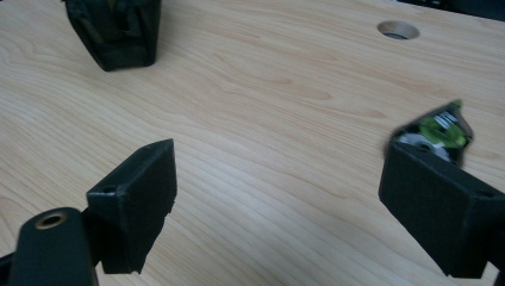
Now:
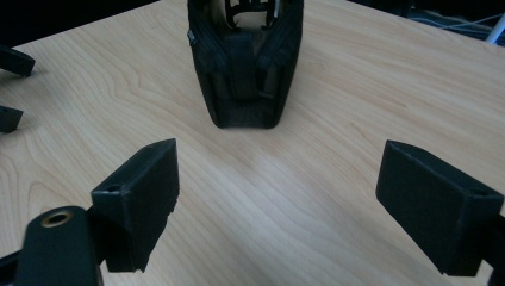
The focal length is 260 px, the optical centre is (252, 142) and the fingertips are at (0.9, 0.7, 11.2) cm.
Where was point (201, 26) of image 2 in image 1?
out of view
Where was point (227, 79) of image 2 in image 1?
[93, 23]
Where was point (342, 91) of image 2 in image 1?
[212, 33]
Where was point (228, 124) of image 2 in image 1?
[112, 66]
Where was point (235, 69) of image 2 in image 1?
[94, 11]
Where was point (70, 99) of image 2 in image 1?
out of view
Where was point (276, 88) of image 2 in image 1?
[139, 27]
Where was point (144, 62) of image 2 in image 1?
[38, 34]
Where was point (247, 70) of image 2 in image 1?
[103, 11]
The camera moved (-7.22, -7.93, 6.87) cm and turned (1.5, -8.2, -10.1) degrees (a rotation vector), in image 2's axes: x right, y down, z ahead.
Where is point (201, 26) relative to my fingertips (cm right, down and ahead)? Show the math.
Same point in image 1: out of view, so can't triangulate
Depth by eye ≈ 20.0 cm
Right of the camera = (x - centre x) × depth / focal length = (201 - 252) × 20.0 / 260 = -3.9 cm
Down from the camera = (y - centre y) × depth / focal length = (26 - 142) × 20.0 / 260 = -8.9 cm
From the fingertips = (right, down, depth) - fingertips = (-3.9, -8.9, 20.0) - (0.9, 0.7, 11.2) = (-4.8, -9.6, 8.8) cm
Between the fingers? no
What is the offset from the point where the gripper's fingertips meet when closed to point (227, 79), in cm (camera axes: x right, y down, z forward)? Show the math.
Same point in image 1: (93, 23)
Lens distortion: small
With the camera's turn undone = (93, 23) rotated by (-1.5, 8.2, 10.1) degrees = (162, 18)
Parallax in x = 162 - 227 = -65 px
Pixels from centre = 162 - 252 = -90 px
Depth = (focal length × move right - pixels from centre × move ahead) / parallax = (260 × (-7.22) - (-90) × 6.87) / (-65) = (-1877.2 - (-618.3)) / (-65) = -1258.9 / (-65) = 19.4 cm
Right of the camera = (x - centre x) × depth / focal length = (227 - 252) × 19.4 / 260 = -1.9 cm
Down from the camera = (y - centre y) × depth / focal length = (79 - 142) × 19.4 / 260 = -4.7 cm
From the fingertips = (right, down, depth) - fingertips = (-1.9, -4.7, 19.4) - (0.9, 0.7, 11.2) = (-2.8, -5.4, 8.2) cm
Between the fingers? no
